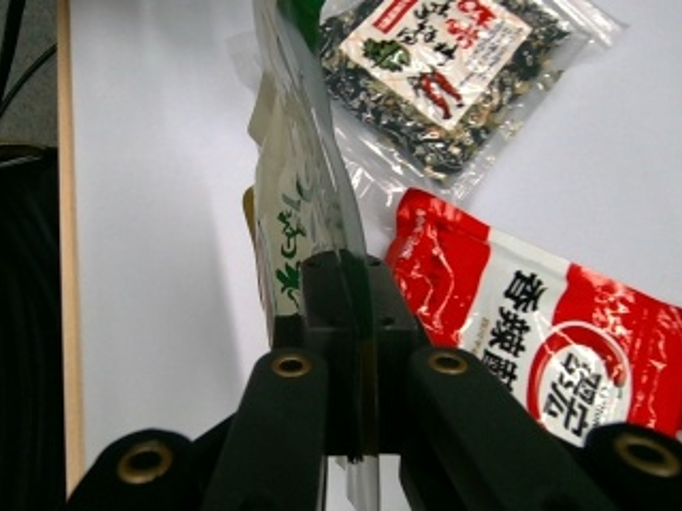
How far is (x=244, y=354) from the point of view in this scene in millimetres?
274

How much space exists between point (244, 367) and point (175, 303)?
0.188ft

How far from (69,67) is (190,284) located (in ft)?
0.61

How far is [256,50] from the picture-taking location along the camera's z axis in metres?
0.34

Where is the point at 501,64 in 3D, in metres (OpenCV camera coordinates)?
(0.117, -0.140, 0.351)

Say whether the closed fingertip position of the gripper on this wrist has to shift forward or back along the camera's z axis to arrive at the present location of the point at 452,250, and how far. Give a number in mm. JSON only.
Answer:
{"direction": "forward", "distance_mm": 178}

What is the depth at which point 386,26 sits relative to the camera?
0.34 m

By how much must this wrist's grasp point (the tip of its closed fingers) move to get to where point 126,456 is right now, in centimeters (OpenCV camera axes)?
(-2.4, 1.8, -6.0)

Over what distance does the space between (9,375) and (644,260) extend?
43.7 centimetres

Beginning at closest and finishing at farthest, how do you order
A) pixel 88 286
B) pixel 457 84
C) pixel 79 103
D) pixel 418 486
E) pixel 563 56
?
pixel 418 486, pixel 88 286, pixel 79 103, pixel 457 84, pixel 563 56

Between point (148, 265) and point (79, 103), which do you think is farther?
point (79, 103)

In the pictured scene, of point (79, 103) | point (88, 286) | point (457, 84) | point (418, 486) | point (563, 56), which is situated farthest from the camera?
point (563, 56)

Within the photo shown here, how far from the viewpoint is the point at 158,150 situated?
0.995ft

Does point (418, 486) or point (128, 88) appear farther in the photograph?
point (128, 88)

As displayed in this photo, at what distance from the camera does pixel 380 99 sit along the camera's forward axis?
32.5cm

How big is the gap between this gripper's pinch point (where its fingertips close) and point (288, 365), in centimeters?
4.4

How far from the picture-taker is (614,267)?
33.2 cm

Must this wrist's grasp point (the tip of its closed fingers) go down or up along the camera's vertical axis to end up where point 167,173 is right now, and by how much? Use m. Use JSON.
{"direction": "up", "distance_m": 0.061}

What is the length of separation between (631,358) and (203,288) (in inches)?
10.76

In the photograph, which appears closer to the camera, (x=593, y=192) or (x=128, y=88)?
(x=128, y=88)

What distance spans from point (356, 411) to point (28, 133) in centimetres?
119.9

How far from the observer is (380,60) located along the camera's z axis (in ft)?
1.09

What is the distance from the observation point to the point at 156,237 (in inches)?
11.25

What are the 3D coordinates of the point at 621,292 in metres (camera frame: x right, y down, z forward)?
(0.183, 0.025, 0.320)

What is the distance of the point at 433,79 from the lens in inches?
13.23

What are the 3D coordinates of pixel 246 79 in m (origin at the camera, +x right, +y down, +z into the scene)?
(-0.069, -0.127, 0.329)

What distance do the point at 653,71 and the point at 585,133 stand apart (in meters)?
0.09
